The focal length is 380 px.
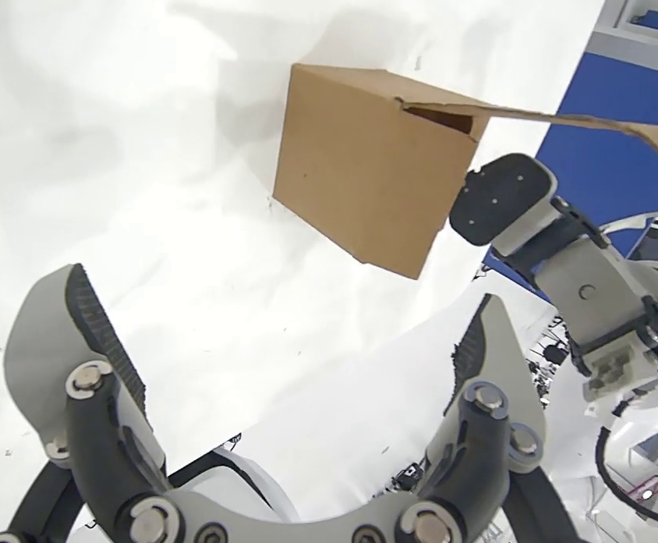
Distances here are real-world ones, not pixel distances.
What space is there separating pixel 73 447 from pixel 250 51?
19.0 cm

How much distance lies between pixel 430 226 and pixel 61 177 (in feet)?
0.577

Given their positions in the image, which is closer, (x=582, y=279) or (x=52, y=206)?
(x=52, y=206)

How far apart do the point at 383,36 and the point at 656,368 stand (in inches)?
9.46

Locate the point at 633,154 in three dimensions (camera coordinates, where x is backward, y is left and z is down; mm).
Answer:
(-858, -667, -256)

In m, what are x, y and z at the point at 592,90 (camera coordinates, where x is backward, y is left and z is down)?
(-0.881, -0.593, -0.409)

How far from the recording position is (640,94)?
0.818m

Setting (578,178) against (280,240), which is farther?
(578,178)

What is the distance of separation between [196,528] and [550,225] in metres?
0.233

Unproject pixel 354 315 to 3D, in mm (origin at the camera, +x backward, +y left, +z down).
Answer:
(-426, -28, 50)

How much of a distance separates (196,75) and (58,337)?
147 mm

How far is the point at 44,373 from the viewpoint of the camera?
0.072m

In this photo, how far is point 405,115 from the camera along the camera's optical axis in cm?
17.2

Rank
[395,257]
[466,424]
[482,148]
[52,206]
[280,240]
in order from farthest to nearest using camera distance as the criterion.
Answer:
[482,148] → [280,240] → [395,257] → [52,206] → [466,424]

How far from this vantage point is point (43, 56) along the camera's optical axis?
0.129 meters

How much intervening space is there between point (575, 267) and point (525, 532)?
0.188 m

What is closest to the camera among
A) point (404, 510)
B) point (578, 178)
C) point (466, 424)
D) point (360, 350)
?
point (404, 510)

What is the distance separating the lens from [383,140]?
182 mm

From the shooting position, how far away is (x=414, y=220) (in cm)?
19.4

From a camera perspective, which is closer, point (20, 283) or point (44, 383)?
point (44, 383)

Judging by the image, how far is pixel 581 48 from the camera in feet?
1.401

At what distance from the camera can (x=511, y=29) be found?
0.324 m

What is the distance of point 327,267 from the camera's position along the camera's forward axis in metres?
0.338
